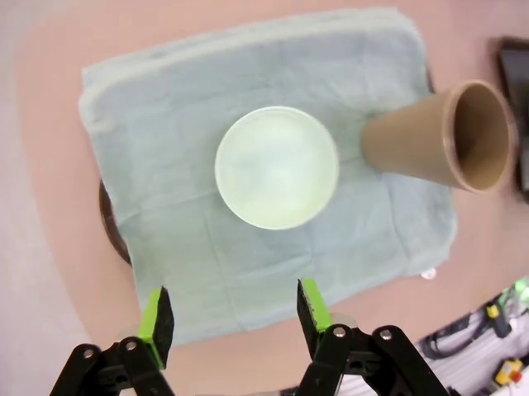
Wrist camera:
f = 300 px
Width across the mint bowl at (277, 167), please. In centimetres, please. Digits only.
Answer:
11.7
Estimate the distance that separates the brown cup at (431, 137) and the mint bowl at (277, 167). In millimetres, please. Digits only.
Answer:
157
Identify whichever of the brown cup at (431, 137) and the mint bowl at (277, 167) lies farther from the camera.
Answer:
mint bowl
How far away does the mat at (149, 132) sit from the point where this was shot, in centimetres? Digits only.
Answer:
30.6
